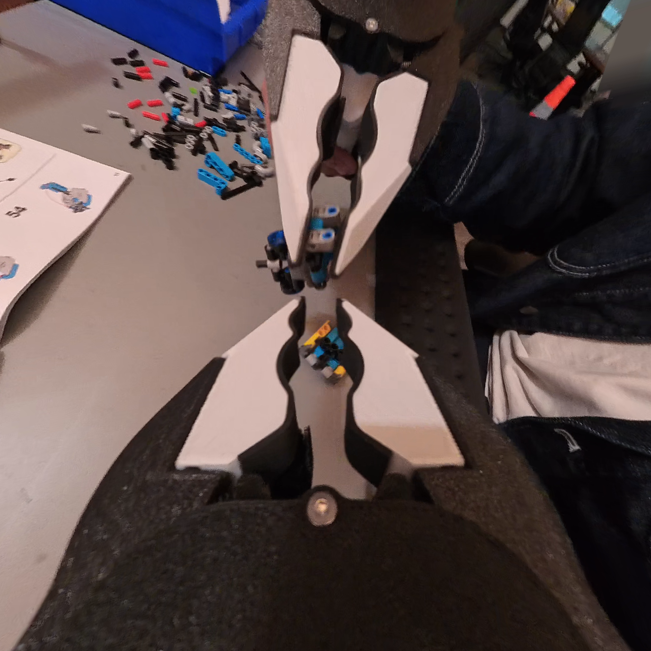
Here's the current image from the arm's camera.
Operator: How far does the camera sit from the blue bin at (173, 24)? Answer in centimetres.
Robot: ~33.4 cm
Operator: Quick one: depth of pixel (602, 370)? Answer in centimetres.
Robot: ~24.4 cm
Operator: Need to know the nearer one: the assembly at (322, 238) or the grey table at (173, 319).
Robot: the assembly
Operator: Is pixel (332, 352) nearer the camera than pixel (70, 24) is?
Robot: yes
Operator: Compare the depth of pixel (366, 143) and pixel (67, 368); which is closer to the camera?
Robot: pixel (366, 143)
Operator: depth check: pixel (1, 495) vs pixel (608, 501), which is farther
Robot: pixel (608, 501)
